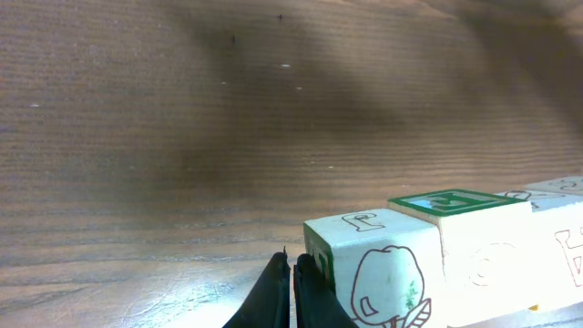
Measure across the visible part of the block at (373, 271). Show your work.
Real size: about 3.2 cm
Edges: (326, 277), (441, 264)
Size in pixels = sqrt((441 - 326)^2 + (277 - 264)^2) = 116 px
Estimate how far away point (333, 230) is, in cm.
8.5
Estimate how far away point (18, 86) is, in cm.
15.4
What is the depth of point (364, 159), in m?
0.208
